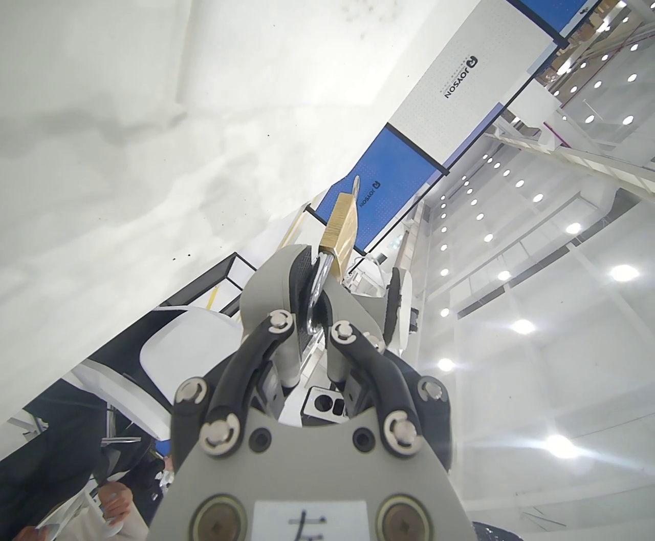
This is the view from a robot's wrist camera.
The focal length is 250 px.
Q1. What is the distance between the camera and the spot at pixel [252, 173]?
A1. 222 millimeters.

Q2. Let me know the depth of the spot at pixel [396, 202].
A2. About 3281 millimeters from the camera.

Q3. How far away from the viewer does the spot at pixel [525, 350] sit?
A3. It's 5339 millimeters away.

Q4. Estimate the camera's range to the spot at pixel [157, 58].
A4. 85 millimeters or so.

